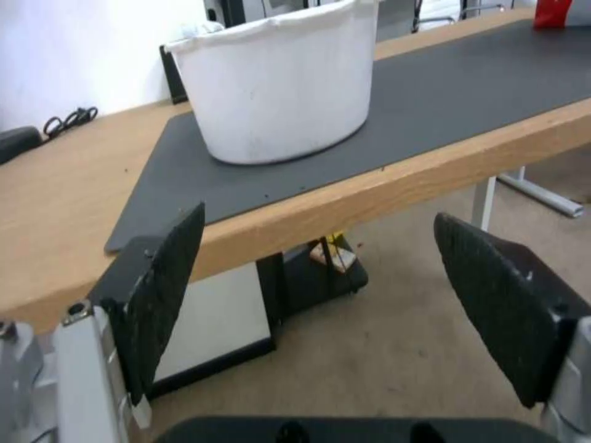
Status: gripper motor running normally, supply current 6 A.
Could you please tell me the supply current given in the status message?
It is 6 A.

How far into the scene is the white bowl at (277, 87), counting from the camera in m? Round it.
~0.25 metres.

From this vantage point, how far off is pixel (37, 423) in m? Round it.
~0.07 metres.

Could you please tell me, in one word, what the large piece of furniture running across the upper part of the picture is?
Table

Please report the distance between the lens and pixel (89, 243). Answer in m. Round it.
~0.24 metres.

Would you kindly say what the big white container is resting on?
The big white container is resting on a dark grey mat on the table.

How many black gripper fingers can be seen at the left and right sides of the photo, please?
There are two black gripper fingers.

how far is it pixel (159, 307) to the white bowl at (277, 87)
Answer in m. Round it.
~0.19 metres.

